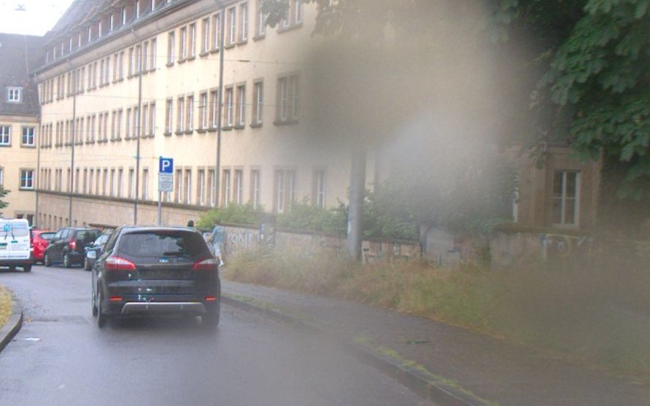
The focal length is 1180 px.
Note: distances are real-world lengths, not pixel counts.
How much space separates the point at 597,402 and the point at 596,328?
3.50m

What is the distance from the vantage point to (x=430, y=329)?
15.5 meters

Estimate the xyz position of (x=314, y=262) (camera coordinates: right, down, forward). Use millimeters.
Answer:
(-249, 1244, 25916)

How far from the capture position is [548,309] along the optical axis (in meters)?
14.8

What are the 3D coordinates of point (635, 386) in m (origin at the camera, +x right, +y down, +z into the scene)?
(2.61, 1.48, 10.13)

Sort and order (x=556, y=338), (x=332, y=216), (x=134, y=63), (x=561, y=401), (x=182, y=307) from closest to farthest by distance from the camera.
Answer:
(x=561, y=401)
(x=556, y=338)
(x=182, y=307)
(x=332, y=216)
(x=134, y=63)

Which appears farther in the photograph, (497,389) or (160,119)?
(160,119)

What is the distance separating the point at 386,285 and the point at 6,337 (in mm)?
8757

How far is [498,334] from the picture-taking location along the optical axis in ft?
48.6

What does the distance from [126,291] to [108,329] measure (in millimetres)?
920

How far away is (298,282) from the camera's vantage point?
85.6 ft

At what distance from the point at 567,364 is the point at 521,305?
11.2ft

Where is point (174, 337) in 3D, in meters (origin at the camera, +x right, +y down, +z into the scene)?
(-2.04, 1.74, 15.89)

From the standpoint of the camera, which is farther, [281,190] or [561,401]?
[281,190]

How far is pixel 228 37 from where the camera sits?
192 feet

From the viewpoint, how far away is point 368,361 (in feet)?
43.0

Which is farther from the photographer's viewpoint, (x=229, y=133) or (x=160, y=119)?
(x=160, y=119)

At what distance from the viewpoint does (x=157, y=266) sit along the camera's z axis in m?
16.2

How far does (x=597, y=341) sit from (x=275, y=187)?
4025cm

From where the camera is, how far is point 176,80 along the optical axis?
67086mm

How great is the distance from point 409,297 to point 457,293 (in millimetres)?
1627

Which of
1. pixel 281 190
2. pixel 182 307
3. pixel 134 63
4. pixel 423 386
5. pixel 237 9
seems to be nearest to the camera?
pixel 423 386

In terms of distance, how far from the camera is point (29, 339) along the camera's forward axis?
1508cm
